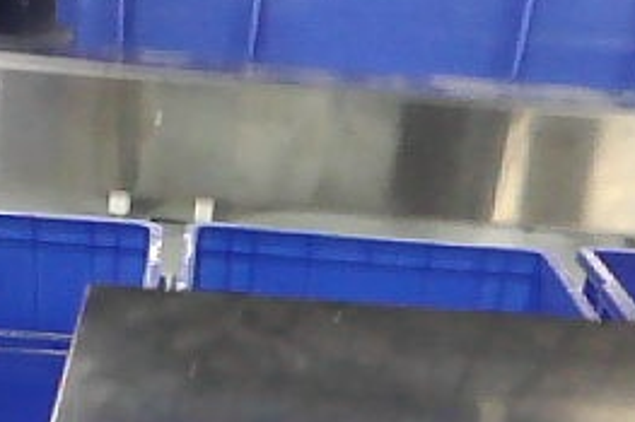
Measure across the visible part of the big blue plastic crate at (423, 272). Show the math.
Physical span ≈ 41.0 cm
Opposite edges: (190, 255), (568, 284)
Span in the image = √((568 − 190)² + (284 − 255)²) = 379 px
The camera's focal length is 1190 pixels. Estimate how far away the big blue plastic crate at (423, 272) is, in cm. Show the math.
Distance from the camera = focal length × physical span / span in the image = 1190 × 41.0 / 379 = 128.7 cm
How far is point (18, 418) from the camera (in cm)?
108.3
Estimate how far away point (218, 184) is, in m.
0.57
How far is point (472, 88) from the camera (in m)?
0.58
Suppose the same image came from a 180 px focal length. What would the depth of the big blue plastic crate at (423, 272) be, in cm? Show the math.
Distance from the camera = focal length × physical span / span in the image = 180 × 41.0 / 379 = 19.5 cm
